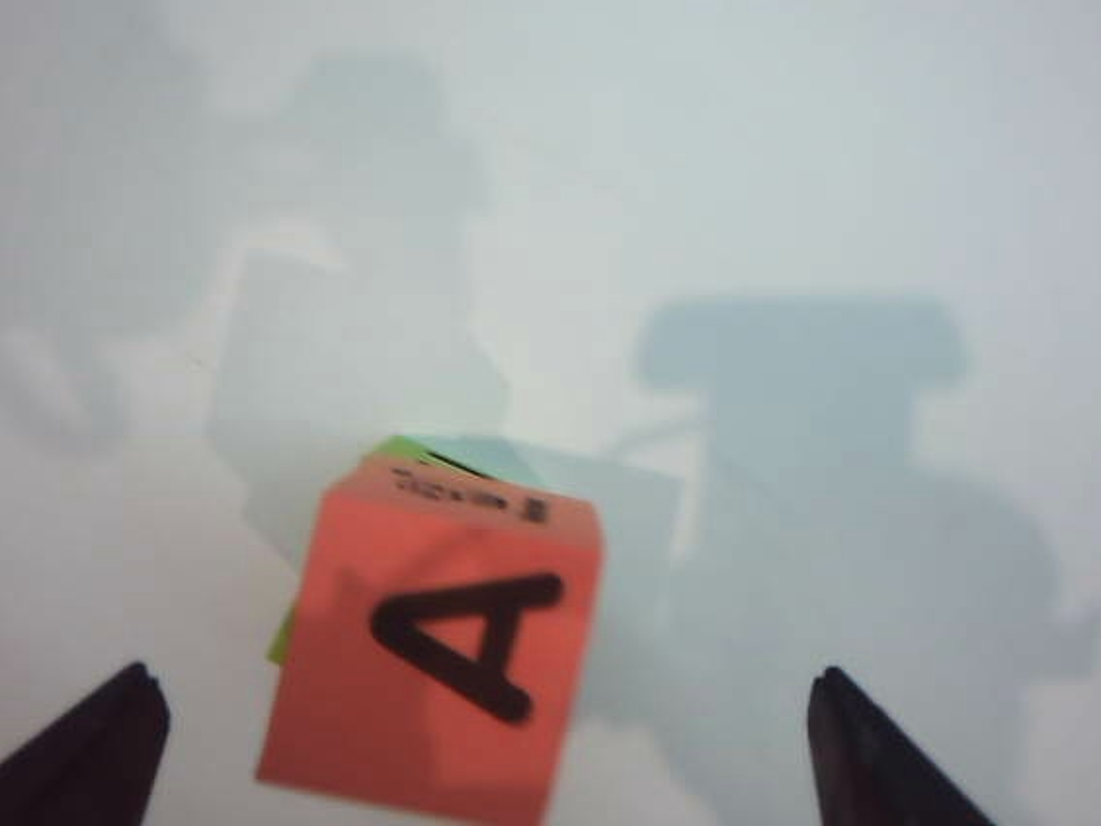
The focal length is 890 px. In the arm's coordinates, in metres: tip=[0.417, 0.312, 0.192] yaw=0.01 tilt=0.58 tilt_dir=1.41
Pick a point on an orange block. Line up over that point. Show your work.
Orange block: pixel (446, 610)
Going straight down, the gripper lands at: (488, 584)
Gap right in the picture ≈ -0.006 m
Gap up in the picture ≈ -0.004 m
Picture right, in the arm's axes = (cos(yaw), sin(yaw)) = (cos(0.01), sin(0.01)) = (1.000, 0.010)
Picture up, in the arm's axes = (-sin(yaw), cos(yaw)) = (-0.010, 1.000)
Move = gap right × picture right + gap up × picture up = -0.006 × (1.000, 0.010) + (-0.004) × (-0.010, 1.000) = (-0.006, -0.004) m
New position = tip + move = (0.417, 0.312) + (-0.006, -0.004) = (0.411, 0.308) m
Distance to move = √((-0.006)² + (-0.004)²) = 0.007 m
Lined up to begin with (within 0.02 m)? 0.007 < 0.02, so yes
